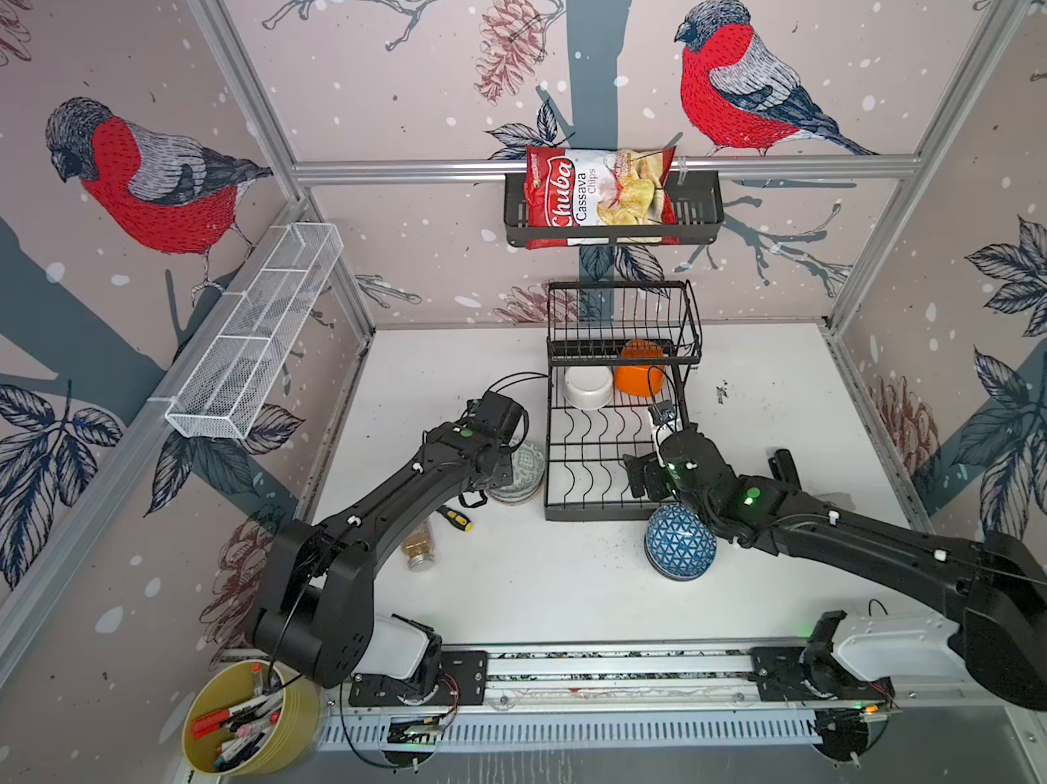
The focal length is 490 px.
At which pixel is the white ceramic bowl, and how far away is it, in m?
(583, 386), 1.022 m
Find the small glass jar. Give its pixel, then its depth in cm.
(418, 546), 83.7 cm
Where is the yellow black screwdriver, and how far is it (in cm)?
(455, 517), 89.4 cm
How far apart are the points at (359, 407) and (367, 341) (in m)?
0.245
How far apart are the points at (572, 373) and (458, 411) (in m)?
0.264
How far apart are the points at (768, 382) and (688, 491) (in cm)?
58.1
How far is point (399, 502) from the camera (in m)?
0.508
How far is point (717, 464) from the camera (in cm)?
61.3
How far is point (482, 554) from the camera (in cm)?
88.7
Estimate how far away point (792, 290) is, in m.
1.210
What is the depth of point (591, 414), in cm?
104.1
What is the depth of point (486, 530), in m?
0.899
